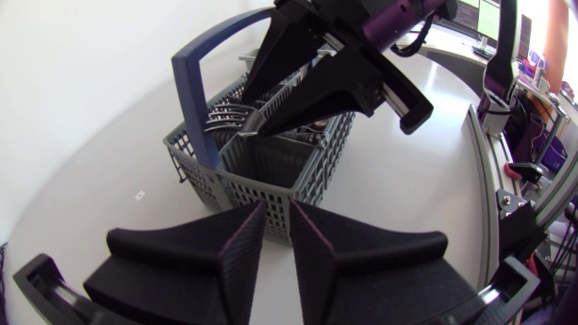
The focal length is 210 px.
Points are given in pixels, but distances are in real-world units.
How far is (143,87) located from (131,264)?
722 millimetres

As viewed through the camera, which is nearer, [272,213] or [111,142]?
[272,213]

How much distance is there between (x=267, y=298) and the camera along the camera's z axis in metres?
0.191

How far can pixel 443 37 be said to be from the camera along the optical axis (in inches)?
42.84

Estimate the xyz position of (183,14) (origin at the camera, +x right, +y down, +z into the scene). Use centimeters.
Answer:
(-36.8, -51.8, 55.1)

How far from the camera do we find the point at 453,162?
297 millimetres

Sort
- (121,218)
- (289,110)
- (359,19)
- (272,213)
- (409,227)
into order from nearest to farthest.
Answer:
(359,19) < (289,110) < (272,213) < (409,227) < (121,218)

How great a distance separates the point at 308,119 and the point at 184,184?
0.811 ft

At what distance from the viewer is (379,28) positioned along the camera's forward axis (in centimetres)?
10.5

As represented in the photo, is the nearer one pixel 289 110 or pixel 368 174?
pixel 289 110

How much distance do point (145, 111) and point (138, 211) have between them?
1.150ft

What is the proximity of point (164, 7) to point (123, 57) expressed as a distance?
0.729 ft

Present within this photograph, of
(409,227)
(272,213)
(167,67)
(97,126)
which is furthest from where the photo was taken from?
(167,67)

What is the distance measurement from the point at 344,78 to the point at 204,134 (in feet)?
0.312

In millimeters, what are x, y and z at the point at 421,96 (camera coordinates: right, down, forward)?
(75, -36, 100)

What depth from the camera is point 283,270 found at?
0.214 meters

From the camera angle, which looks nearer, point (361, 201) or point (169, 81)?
point (361, 201)

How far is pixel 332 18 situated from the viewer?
0.367ft

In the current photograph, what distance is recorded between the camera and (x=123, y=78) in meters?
0.468

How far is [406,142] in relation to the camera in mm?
339

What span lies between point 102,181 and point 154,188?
0.158 meters

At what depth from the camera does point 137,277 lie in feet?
0.110

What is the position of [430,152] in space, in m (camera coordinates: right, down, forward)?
(0.251, -0.014, 0.319)
